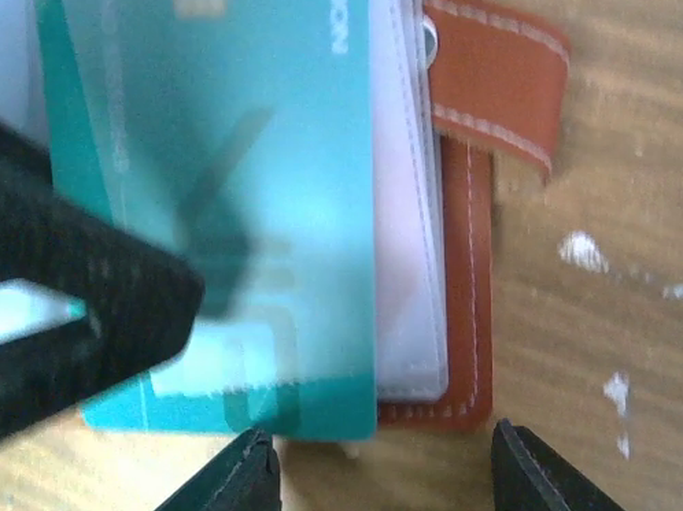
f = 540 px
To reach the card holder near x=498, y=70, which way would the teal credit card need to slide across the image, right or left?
right
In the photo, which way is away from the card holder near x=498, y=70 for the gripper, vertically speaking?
down
